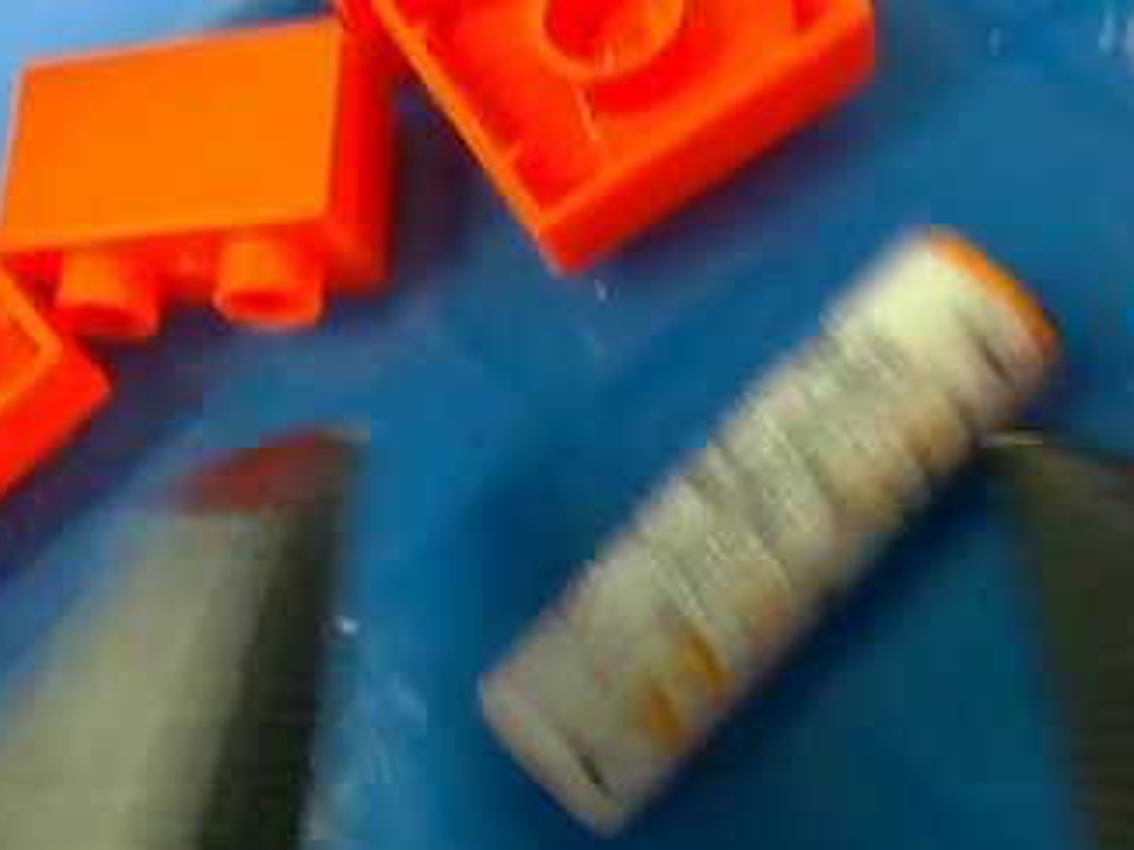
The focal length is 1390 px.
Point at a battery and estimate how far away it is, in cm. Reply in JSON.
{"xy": [929, 355], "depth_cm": 10.3}
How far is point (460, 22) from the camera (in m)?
0.125
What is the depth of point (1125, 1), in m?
0.122
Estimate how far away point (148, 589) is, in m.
0.073
